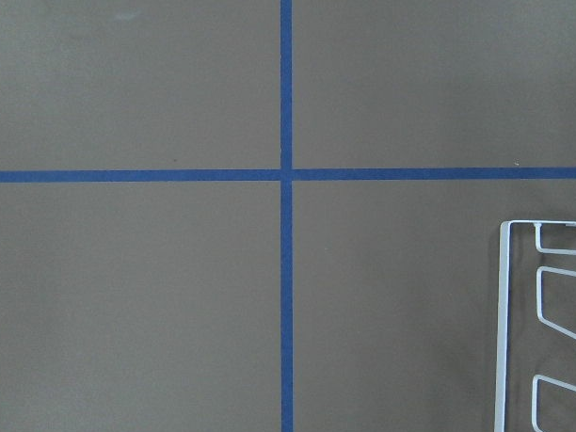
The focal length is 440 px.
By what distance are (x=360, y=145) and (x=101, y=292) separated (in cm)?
26.2

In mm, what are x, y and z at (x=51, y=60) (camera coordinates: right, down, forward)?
(-215, -141, 396)

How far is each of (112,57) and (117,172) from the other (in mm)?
104

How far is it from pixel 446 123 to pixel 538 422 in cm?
26.6

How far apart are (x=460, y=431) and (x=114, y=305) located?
31.8 centimetres

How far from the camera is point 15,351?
0.384m

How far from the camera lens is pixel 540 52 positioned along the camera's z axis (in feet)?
1.261

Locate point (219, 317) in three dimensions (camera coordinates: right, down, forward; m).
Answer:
(-0.060, 0.089, 0.380)

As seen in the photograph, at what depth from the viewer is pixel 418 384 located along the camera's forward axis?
372 mm

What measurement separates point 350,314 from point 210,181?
169mm

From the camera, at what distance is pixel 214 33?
39.3 centimetres

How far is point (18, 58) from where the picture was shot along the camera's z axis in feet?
1.304

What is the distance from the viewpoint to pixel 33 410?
14.98 inches

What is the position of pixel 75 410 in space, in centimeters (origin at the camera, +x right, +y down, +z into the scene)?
(-18.6, 17.1, 38.0)

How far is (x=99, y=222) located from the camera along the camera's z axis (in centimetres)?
38.8

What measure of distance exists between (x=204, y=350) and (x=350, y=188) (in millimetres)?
190

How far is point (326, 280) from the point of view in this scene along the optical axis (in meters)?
0.379

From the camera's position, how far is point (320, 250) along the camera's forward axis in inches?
14.99
